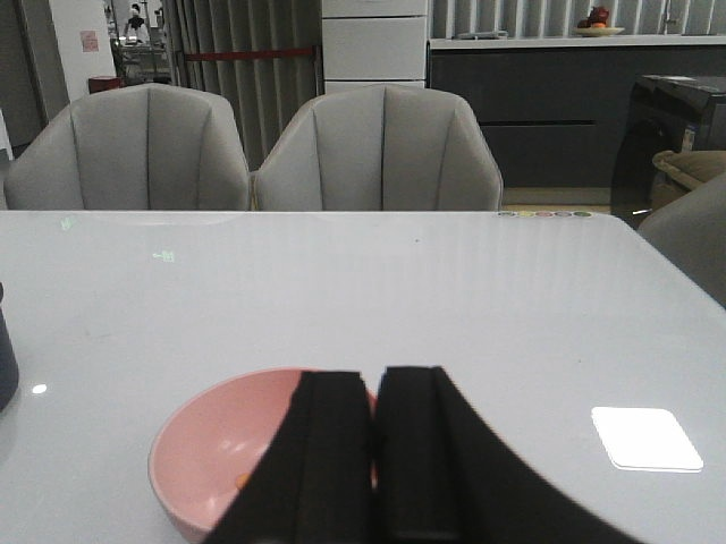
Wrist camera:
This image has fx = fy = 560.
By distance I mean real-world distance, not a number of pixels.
- I'm wondering how far the point at (560, 494) is from the point at (572, 484).
- The distance is about 32 cm.
- I'm wondering how far the point at (239, 159) is from the point at (388, 143).
- The distance is about 30 cm.
- I'm wondering how far the point at (455, 486) is from the point at (684, 236).
- The distance is about 77 cm.
- How far from the camera would you say the point at (103, 289) is?
- It's roughly 64 cm from the lens.
